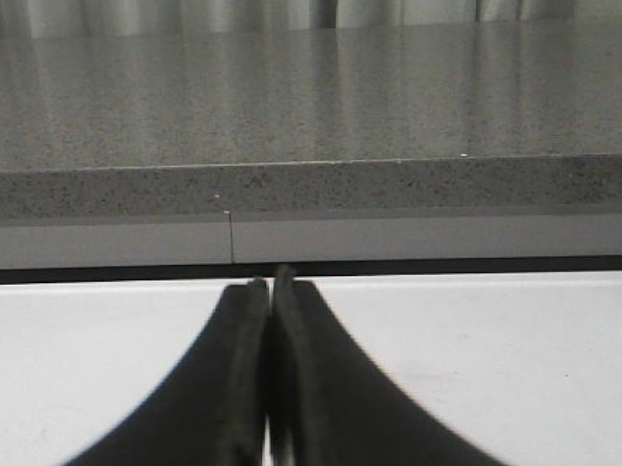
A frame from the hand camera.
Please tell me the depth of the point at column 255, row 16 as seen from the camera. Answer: 43 inches
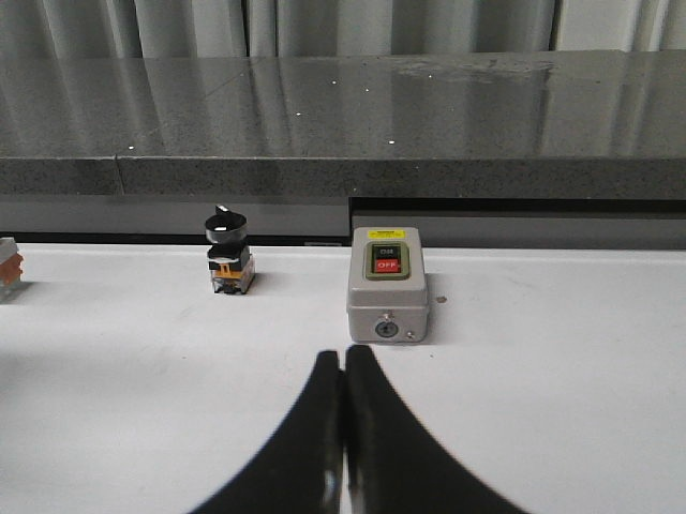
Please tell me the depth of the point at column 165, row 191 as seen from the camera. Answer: 20 inches
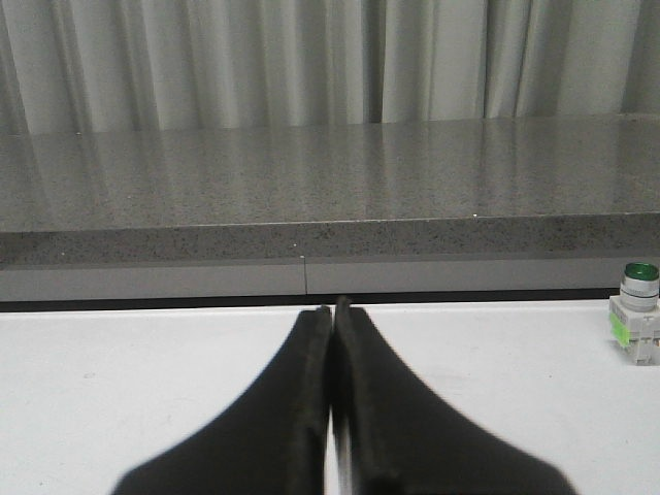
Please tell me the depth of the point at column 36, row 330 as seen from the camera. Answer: 21 inches
